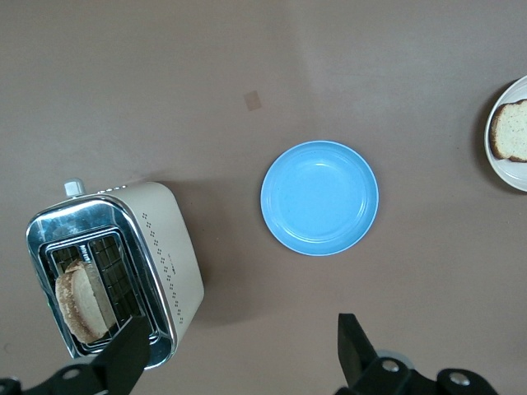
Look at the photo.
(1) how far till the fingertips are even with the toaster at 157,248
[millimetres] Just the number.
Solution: 271
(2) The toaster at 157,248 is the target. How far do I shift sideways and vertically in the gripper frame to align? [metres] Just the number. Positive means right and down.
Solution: [-0.14, 0.03]
